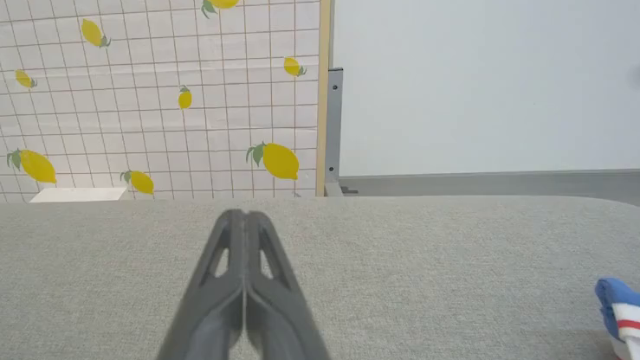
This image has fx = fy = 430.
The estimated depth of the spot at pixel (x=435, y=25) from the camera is 101cm.
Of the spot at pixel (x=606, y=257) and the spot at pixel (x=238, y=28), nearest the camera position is the spot at pixel (x=606, y=257).
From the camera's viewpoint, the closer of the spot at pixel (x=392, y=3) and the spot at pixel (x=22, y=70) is the spot at pixel (x=22, y=70).
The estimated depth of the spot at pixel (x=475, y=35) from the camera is 102cm.
